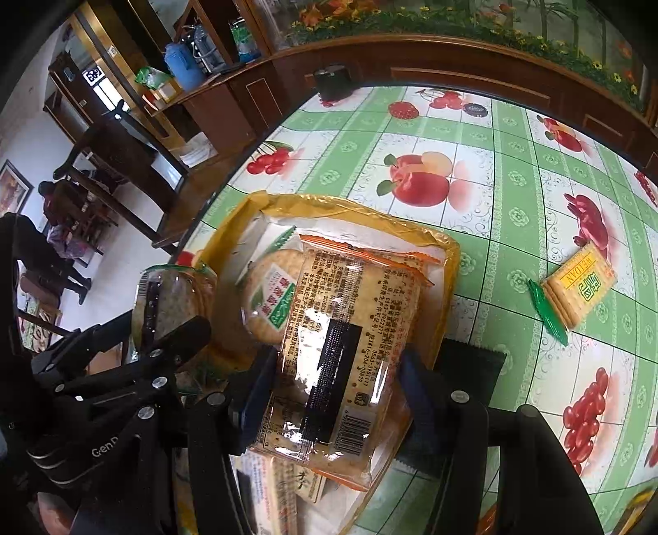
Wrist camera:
Question: Depth reading at pixel <532, 216>? Use cm. Round it. Format: JSON
Answer: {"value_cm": 18}

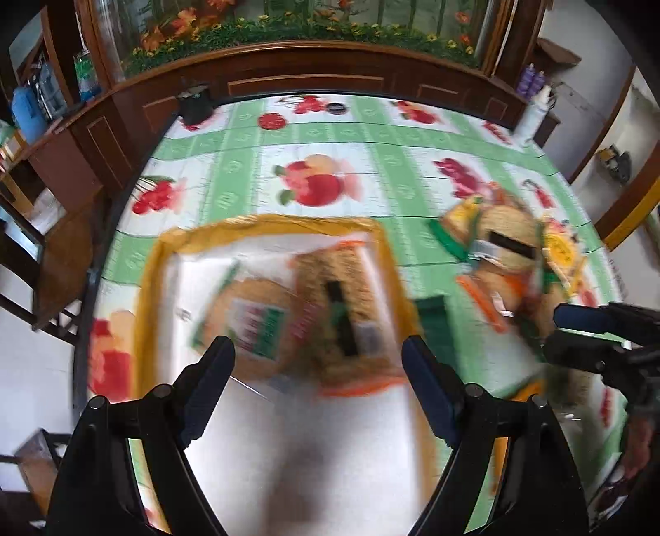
Question: Depth reading at pixel <354, 60>? Use cm. Round it. Format: JSON
Answer: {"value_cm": 76}

